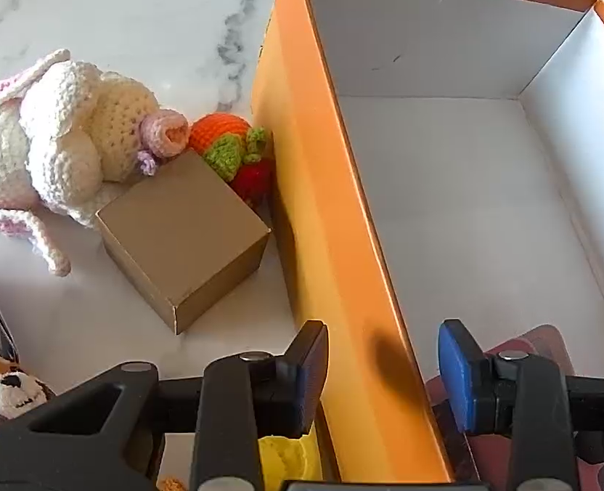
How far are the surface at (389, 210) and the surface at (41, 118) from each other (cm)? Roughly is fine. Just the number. 18
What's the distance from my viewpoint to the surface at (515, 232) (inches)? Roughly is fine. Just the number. 12
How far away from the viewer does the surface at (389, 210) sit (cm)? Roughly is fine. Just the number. 29
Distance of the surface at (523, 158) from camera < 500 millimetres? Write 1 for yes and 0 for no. 1
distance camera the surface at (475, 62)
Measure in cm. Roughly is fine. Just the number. 31
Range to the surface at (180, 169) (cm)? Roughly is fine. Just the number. 23
